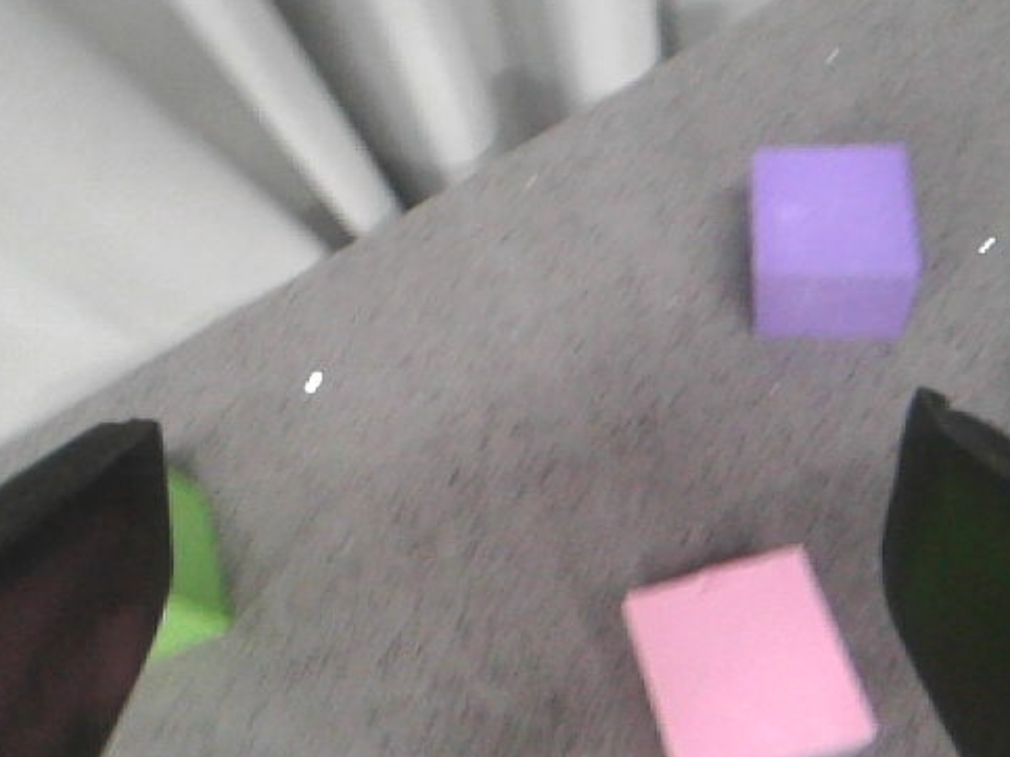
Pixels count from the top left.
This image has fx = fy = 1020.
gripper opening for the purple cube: 6.0 cm
